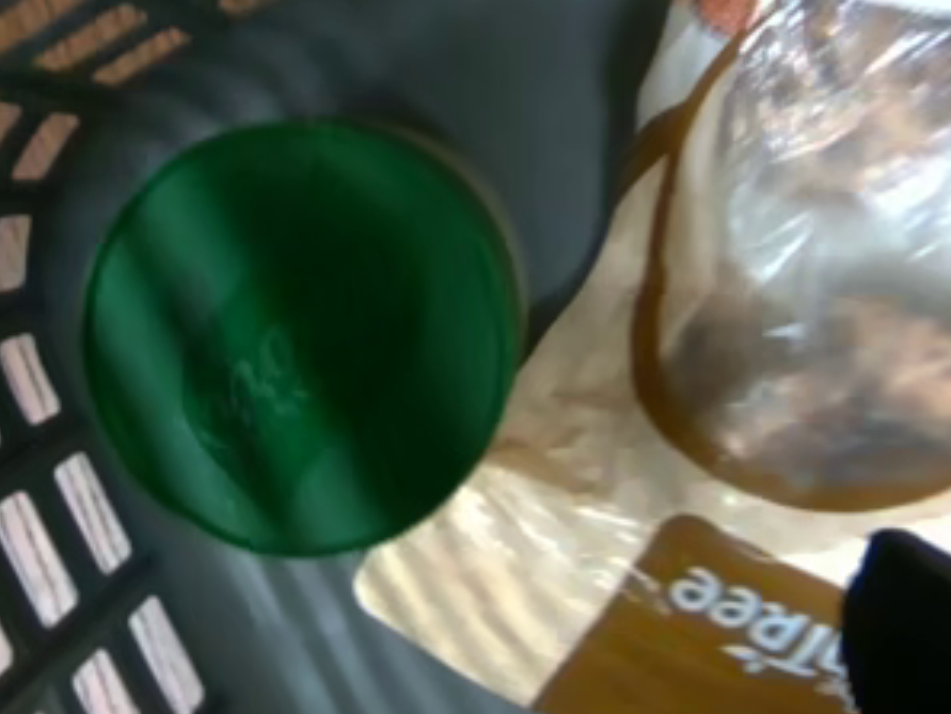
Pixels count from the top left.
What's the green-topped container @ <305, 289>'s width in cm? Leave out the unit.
6.6
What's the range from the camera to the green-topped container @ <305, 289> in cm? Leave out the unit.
15.4
